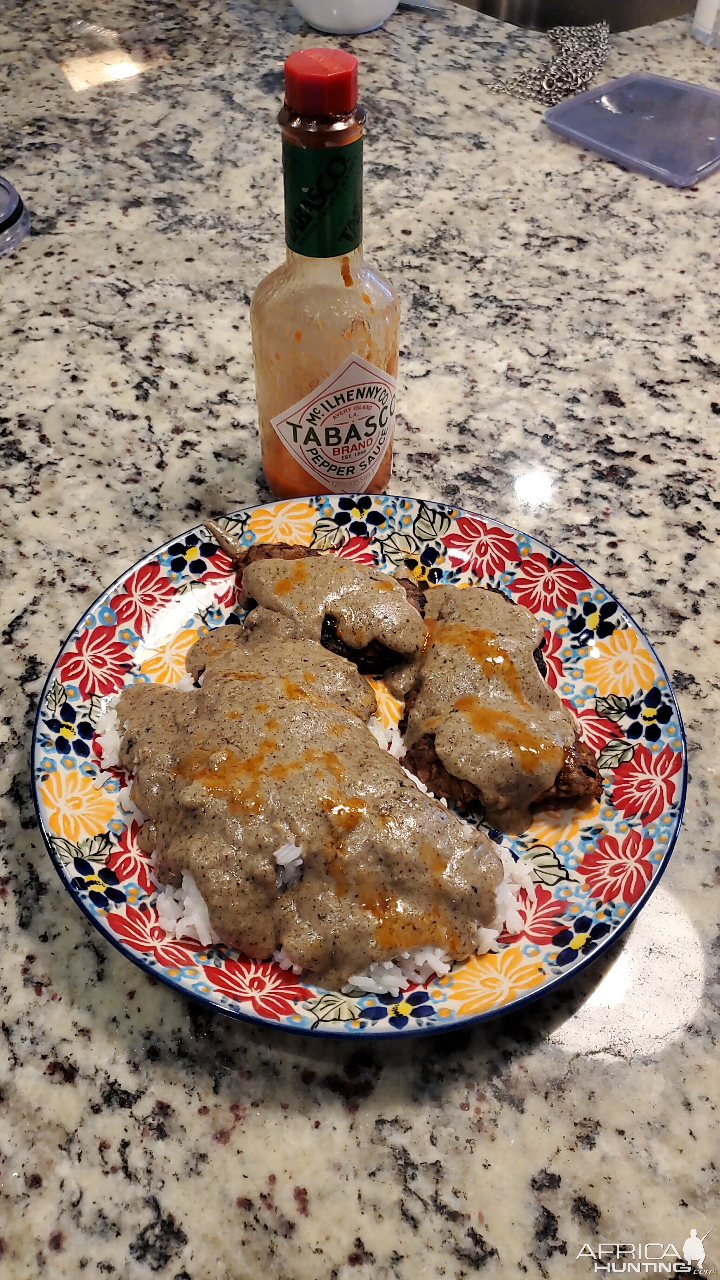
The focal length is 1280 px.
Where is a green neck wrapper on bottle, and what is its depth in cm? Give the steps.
Pixel: (323, 198)
Edges: (322, 256), (324, 147)
Apparent size = sqrt((324 - 322)**2 + (256 - 147)**2) = 109 px
True size ~ 4.4 cm
Depth = focal length * true size / apparent size = 1280 * 4.4 / 109 = 51.7 cm
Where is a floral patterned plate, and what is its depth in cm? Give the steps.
Pixel: (556, 844)
Edges: (33, 741), (684, 782)
Apparent size = sqrt((684 - 33)**2 + (782 - 741)**2) = 652 px
True size ~ 25.8 cm
Depth = focal length * true size / apparent size = 1280 * 25.8 / 652 = 50.7 cm
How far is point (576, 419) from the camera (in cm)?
73.0
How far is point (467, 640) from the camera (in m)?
0.538
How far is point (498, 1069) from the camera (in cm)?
45.7
